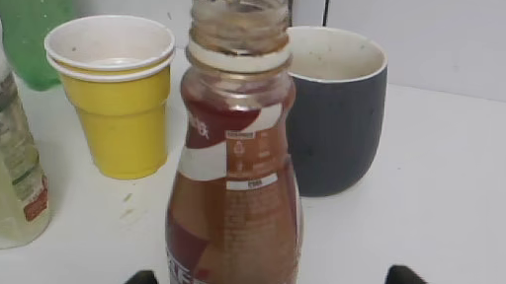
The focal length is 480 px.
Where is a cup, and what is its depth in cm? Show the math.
Position in the image: (338, 71)
Edge pixels: (335, 193), (338, 29)
Apparent span = √((338 - 335)² + (193 - 29)²) = 164 px
Physical span ≈ 10.6 cm
Depth = focal length · physical span / apparent span = 480 · 10.6 / 164 = 31.0 cm
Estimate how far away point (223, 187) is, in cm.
15.9
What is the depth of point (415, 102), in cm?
42.6
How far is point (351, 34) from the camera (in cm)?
31.2
